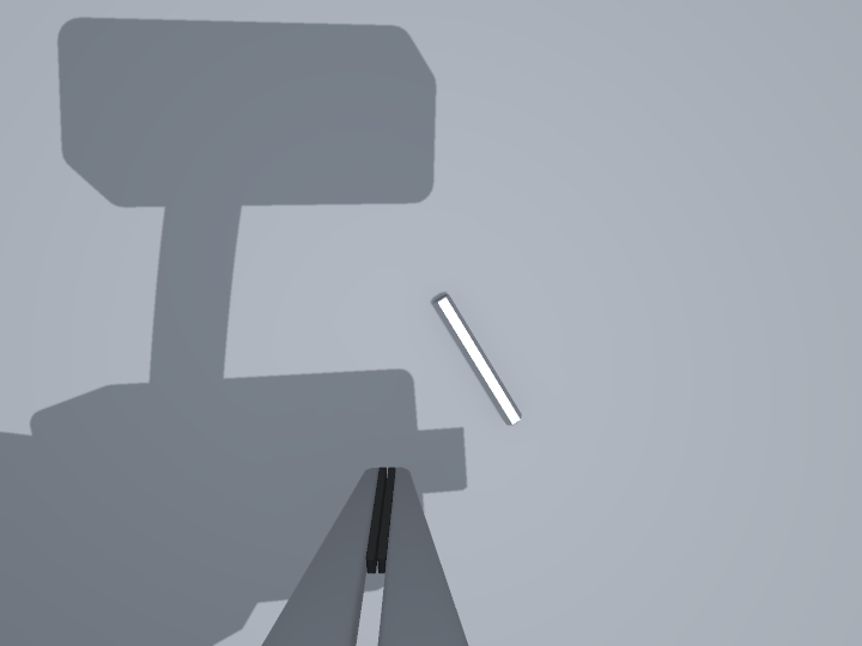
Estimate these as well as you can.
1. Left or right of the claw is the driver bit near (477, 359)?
Right.
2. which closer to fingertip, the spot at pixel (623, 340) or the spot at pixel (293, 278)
The spot at pixel (293, 278).
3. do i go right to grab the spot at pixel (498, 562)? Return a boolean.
True
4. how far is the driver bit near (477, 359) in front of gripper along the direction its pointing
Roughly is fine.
0.03 m.
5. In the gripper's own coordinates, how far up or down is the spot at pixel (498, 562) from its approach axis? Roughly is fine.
Down: 0.05 m.
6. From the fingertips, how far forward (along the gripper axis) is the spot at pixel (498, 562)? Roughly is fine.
0.02 m.
